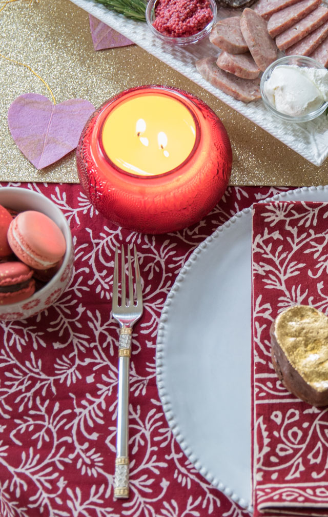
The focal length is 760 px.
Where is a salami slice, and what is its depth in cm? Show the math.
Position in the image: (258, 38)
Endpoints: (246, 7), (268, 65)
Size in pixels = sqrt((268 - 246)**2 + (65 - 7)**2) = 62 px
Actual size ~ 5.3 cm
Depth = focal length * actual size / size in pixels = 760 * 5.3 / 62 = 65.0 cm
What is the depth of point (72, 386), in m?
0.60
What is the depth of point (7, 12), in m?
0.72
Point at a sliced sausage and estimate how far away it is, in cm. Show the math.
Position in the image: (228, 81)
Endpoints: (196, 63), (260, 98)
Size in pixels = sqrt((260 - 196)**2 + (98 - 63)**2) = 73 px
Actual size ~ 6.3 cm
Depth = focal length * actual size / size in pixels = 760 * 6.3 / 73 = 65.6 cm
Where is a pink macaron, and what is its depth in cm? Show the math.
Position in the image: (36, 240)
Endpoints: (15, 217), (57, 263)
Size in pixels = sqrt((57 - 15)**2 + (263 - 217)**2) = 62 px
Actual size ~ 4.4 cm
Depth = focal length * actual size / size in pixels = 760 * 4.4 / 62 = 53.9 cm
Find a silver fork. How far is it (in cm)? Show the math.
Position in the image: (124, 355)
Endpoints: (122, 498), (128, 247)
Size in pixels = sqrt((128 - 122)**2 + (498 - 247)**2) = 251 px
Actual size ~ 19.2 cm
Depth = focal length * actual size / size in pixels = 760 * 19.2 / 251 = 58.1 cm
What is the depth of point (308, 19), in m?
0.66
